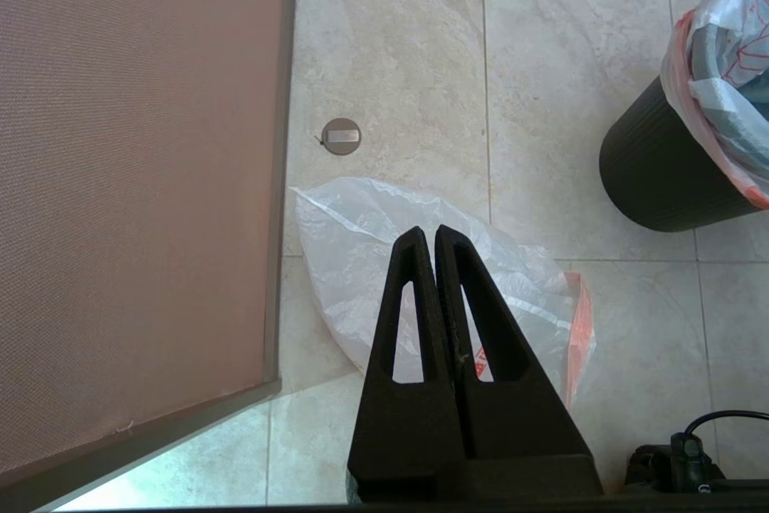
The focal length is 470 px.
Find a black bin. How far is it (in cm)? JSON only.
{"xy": [669, 189], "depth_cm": 60.3}
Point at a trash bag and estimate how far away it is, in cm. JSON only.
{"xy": [356, 212], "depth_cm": 53.3}
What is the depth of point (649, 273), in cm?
67.8
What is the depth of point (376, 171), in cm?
69.7
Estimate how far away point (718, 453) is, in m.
0.64
